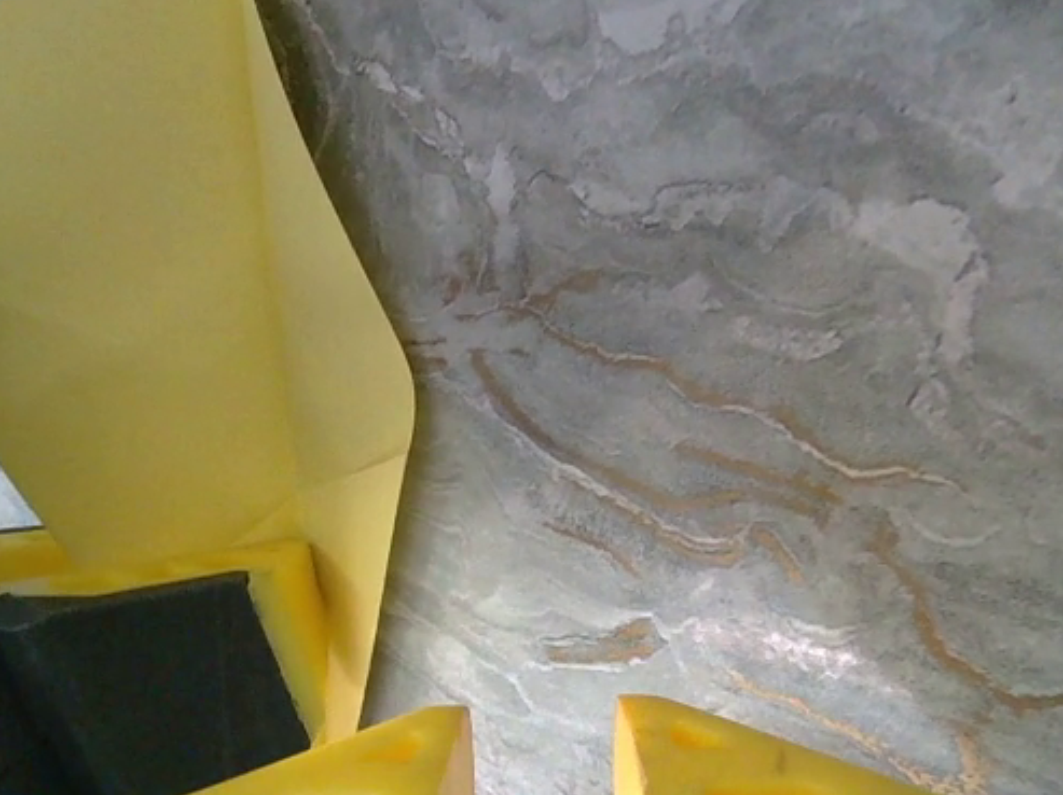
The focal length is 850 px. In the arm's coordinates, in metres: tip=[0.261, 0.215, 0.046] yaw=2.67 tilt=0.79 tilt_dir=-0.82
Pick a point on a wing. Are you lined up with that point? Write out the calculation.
Wing: pixel (100, 272)
Where the gripper would land if it went straight down: (704, 642)
Gap right in the picture ≈ -0.107 m
Gap up in the picture ≈ 0.052 m
Picture right, in the arm's axes = (cos(yaw), sin(yaw)) = (cos(2.67), sin(2.67)) = (-0.891, 0.454)
Picture up, in the arm's axes = (-sin(yaw), cos(yaw)) = (-0.454, -0.891)
Move = gap right × picture right + gap up × picture up = -0.107 × (-0.891, 0.454) + 0.052 × (-0.454, -0.891) = (0.072, -0.095) m
Goal = tip + move = (0.261, 0.215) + (0.072, -0.095) = (0.333, 0.120) m
Length of the move = √(0.072² + (-0.095)²) = 0.119 m
Lined up (within 0.02 m)? 0.119 ≥ 0.02, so no
